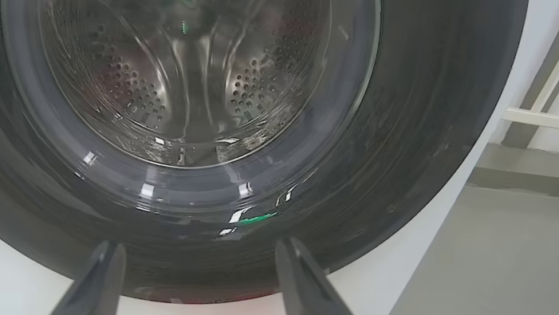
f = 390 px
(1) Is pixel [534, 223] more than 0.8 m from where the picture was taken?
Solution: yes
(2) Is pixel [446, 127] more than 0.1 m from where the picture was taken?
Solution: yes
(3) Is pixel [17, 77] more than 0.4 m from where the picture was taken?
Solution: no
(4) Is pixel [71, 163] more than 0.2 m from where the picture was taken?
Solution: yes
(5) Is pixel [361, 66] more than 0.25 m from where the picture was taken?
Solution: yes
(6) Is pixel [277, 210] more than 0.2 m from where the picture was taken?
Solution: yes
